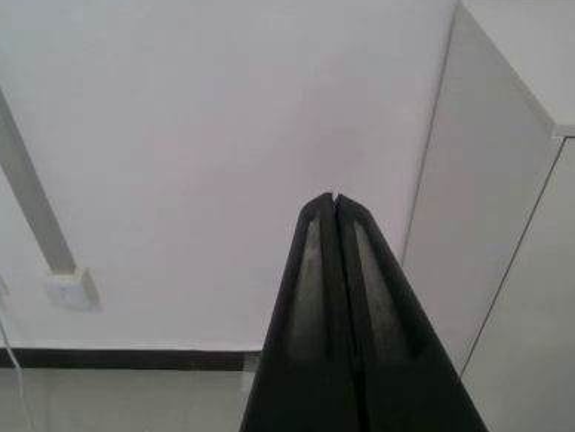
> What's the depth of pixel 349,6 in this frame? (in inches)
21.0 inches
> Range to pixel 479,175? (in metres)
0.457 metres
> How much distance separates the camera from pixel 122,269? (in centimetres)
80.9 centimetres
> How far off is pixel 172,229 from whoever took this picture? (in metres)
0.746 metres
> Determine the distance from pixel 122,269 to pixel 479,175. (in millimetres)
591 millimetres
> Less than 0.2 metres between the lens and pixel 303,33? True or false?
false
